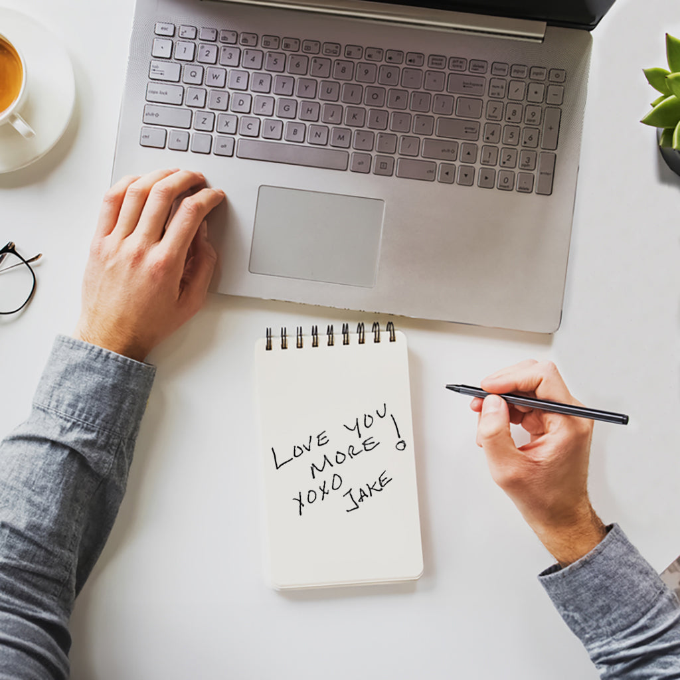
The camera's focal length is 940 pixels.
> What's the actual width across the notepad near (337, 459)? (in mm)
127 millimeters
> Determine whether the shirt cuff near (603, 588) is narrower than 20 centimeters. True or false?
true
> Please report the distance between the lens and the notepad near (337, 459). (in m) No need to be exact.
0.78 meters
